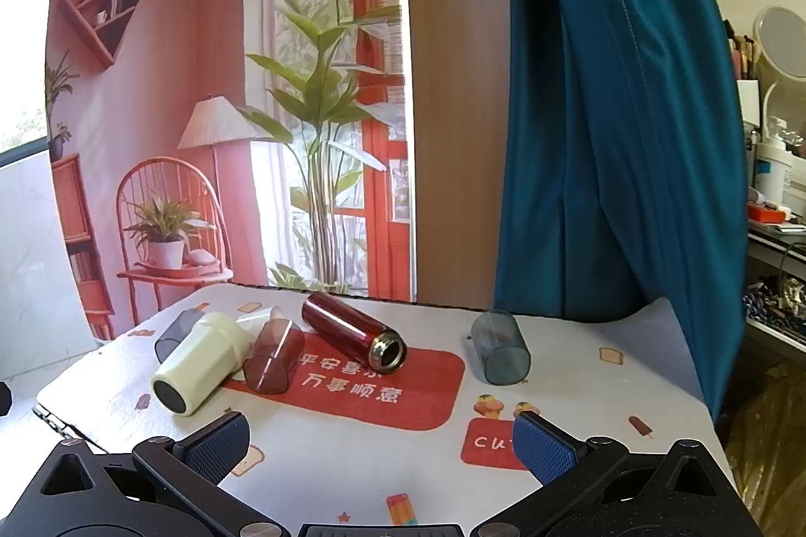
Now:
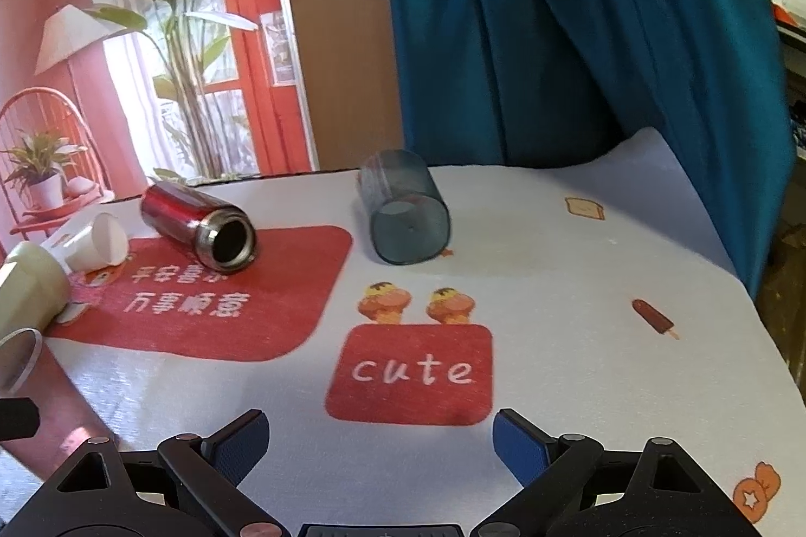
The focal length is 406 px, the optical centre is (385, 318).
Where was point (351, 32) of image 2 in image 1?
[463, 196]
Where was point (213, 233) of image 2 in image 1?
[383, 348]
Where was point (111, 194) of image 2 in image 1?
[230, 273]
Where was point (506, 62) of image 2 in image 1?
[573, 250]
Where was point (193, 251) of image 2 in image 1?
[362, 354]
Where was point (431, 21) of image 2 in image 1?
[529, 215]
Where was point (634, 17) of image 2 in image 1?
[657, 236]
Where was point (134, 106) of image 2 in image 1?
[269, 206]
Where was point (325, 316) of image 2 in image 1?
[455, 410]
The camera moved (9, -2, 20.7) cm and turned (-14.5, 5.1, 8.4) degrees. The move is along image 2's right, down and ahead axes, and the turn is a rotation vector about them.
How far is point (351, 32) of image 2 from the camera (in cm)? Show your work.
In image 1: (463, 196)
Lens distortion: too large to triangulate
Estimated depth ≈ 49.9 cm
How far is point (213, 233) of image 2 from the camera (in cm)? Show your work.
In image 1: (383, 348)
Lens distortion: too large to triangulate
Estimated depth ≈ 31.0 cm
